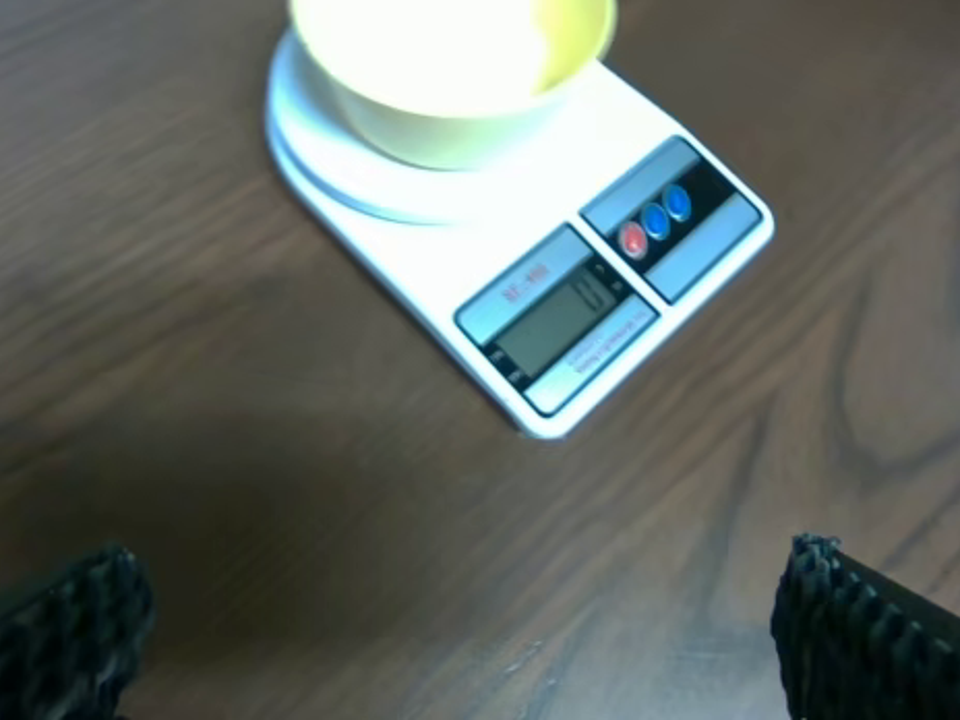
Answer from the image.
Measured left/right from the fingertips, the scale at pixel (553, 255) sits 35 mm to the right.
The forward distance from the fingertips along the tool axis to the scale is 193 mm.
